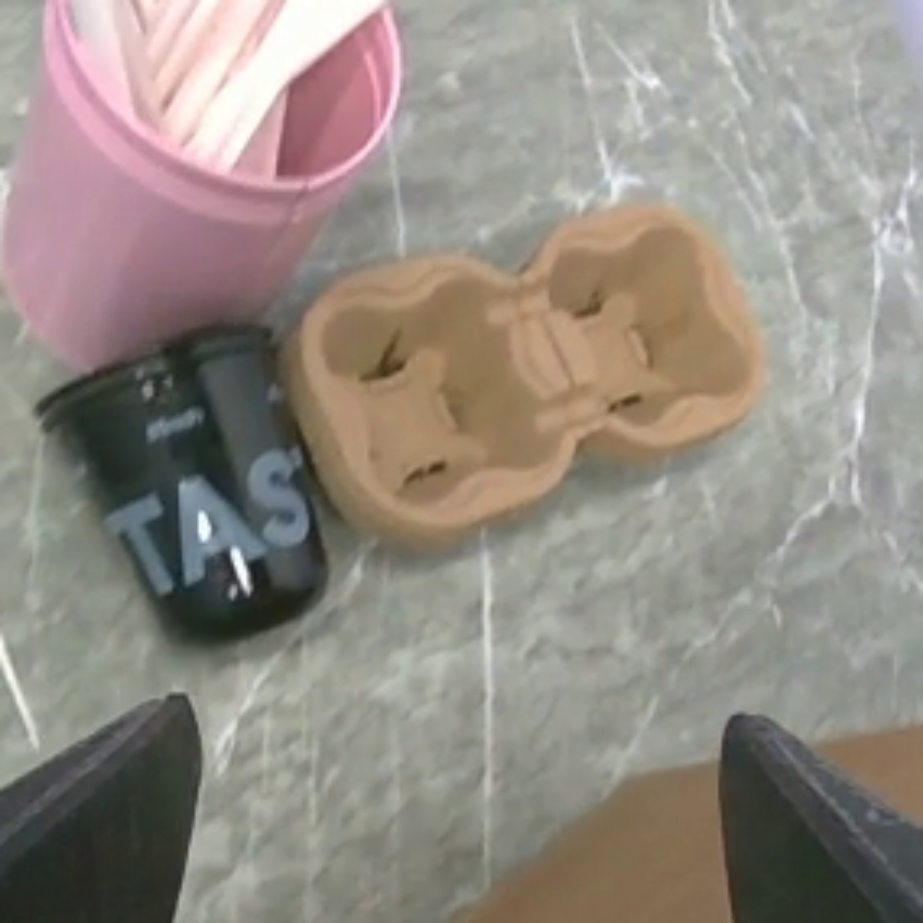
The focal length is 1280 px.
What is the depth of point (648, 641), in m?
0.58
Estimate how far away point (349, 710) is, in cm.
50.6
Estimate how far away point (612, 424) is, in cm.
52.1
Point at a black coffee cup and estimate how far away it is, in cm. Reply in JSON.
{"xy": [180, 440], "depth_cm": 42.0}
